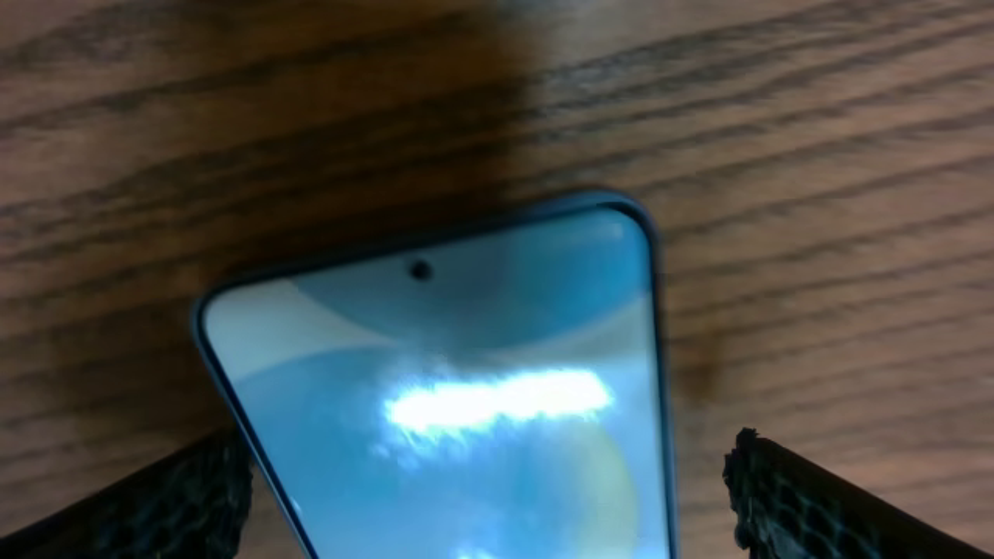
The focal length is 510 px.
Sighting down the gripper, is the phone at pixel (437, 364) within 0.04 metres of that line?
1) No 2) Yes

2

